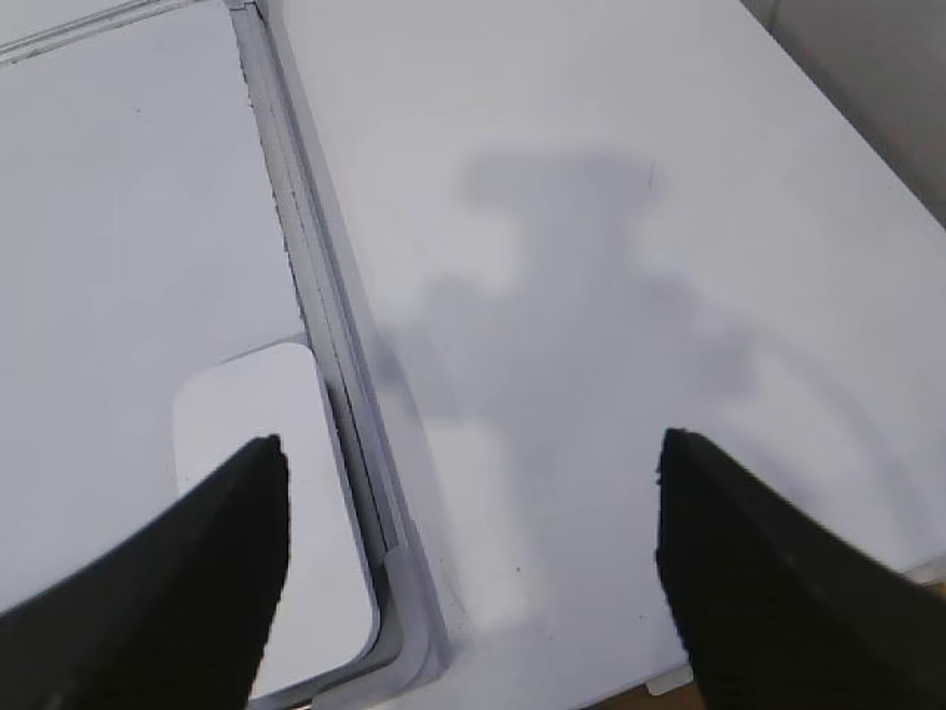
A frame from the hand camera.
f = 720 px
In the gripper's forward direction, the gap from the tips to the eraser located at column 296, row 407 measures 177 mm.
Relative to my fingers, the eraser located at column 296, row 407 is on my left.
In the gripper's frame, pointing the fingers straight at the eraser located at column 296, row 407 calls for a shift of 73 mm to the left and 90 mm down.
